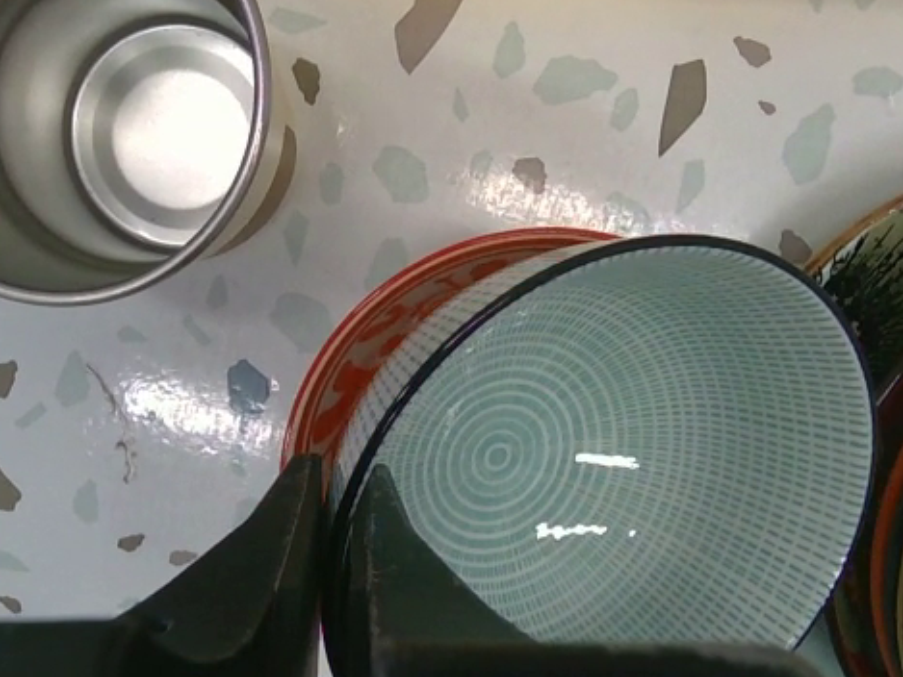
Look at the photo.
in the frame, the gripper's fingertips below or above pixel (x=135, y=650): above
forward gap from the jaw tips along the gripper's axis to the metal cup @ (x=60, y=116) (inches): 4.2
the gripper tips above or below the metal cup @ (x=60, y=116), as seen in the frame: below
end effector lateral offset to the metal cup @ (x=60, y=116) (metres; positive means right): -0.080
